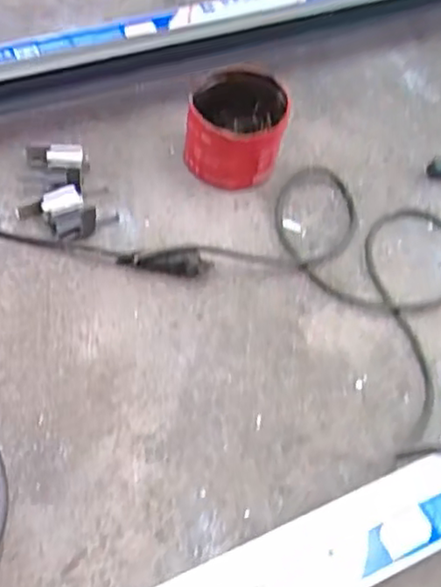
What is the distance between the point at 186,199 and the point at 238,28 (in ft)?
0.72

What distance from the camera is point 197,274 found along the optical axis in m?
0.69

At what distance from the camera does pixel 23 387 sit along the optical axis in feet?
1.96

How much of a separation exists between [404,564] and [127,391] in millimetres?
270

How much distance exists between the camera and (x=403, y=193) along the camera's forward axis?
0.79 metres

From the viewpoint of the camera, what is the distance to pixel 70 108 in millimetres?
777

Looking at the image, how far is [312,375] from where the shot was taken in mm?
655

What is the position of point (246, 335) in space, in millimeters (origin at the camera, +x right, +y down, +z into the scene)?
(25, 42, 672)

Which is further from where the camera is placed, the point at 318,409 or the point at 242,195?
the point at 242,195

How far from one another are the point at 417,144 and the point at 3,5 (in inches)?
22.89

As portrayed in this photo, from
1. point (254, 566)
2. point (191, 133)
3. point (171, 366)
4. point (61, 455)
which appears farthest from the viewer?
point (191, 133)

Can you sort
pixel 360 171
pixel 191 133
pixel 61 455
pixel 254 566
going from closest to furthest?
pixel 254 566
pixel 61 455
pixel 191 133
pixel 360 171

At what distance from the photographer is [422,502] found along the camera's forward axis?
0.50m

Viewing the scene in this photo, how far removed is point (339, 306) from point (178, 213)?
20.0cm

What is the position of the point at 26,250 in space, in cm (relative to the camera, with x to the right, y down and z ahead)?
(-20.3, -4.5, 68.6)

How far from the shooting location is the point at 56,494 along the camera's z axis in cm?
55.7

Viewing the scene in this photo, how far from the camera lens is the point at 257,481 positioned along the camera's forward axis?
59.3 cm

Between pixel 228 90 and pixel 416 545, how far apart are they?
1.654ft

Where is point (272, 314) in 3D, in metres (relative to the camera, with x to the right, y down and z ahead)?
(0.052, 0.021, 0.688)

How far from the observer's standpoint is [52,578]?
1.722 ft

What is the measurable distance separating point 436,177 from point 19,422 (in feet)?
1.79

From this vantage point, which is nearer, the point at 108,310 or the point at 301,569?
the point at 301,569

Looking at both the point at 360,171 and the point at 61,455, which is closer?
the point at 61,455
